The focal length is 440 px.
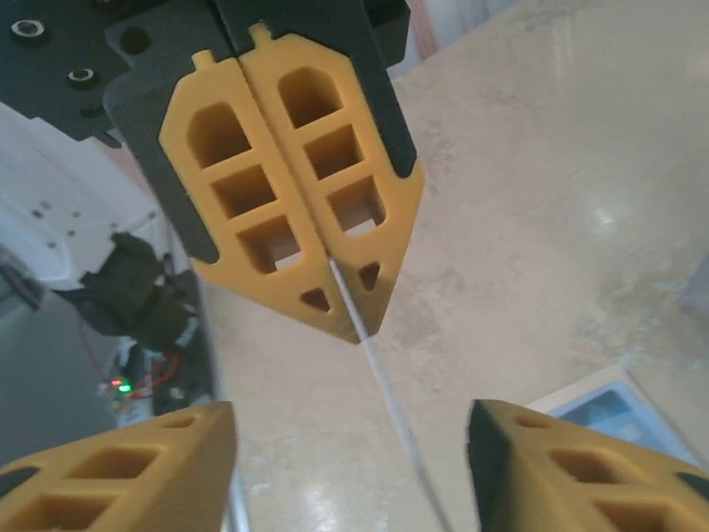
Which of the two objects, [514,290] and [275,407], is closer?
[514,290]

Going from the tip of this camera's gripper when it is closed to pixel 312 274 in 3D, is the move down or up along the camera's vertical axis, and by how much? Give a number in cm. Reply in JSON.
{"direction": "up", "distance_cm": 3.2}

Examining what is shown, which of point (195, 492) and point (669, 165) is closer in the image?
point (195, 492)

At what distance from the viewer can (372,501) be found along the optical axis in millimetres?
317

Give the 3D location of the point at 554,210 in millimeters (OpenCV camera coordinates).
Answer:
(192, -50, 411)

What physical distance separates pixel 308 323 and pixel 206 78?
0.171ft

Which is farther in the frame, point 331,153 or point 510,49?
point 510,49

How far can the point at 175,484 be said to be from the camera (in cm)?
6.5

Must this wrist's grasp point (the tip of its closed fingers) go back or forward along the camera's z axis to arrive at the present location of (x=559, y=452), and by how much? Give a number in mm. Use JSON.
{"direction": "back", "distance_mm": 23}

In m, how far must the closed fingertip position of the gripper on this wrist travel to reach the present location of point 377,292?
0.028

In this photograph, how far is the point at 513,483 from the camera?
0.072 metres

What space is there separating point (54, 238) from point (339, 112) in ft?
1.230

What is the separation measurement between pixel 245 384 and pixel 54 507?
0.390m

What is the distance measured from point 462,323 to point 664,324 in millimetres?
145

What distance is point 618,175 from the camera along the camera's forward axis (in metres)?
0.405

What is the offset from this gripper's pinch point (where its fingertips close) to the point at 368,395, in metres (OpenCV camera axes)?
(0.013, 0.078, 0.278)

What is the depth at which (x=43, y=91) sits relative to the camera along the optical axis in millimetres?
96

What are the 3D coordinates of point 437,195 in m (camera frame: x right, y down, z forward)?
(0.095, -0.076, 0.488)

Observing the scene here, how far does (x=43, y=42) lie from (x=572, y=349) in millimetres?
348

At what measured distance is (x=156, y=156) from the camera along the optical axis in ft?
0.274

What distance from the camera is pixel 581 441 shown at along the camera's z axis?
2.85 inches

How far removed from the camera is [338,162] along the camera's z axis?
0.319 ft

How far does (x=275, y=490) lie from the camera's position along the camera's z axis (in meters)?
0.353

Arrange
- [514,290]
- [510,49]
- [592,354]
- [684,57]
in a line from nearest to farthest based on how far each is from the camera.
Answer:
[592,354], [514,290], [684,57], [510,49]

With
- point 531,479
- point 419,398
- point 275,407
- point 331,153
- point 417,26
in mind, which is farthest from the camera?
point 417,26

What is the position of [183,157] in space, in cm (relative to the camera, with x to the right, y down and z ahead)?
(-3.2, -2.0, 8.3)

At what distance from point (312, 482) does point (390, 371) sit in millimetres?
108
